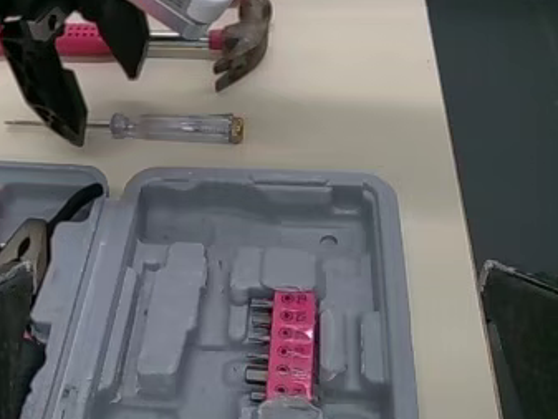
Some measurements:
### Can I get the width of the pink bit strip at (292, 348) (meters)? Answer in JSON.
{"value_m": 0.015}

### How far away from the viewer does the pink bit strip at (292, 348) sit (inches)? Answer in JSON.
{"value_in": 9.3}

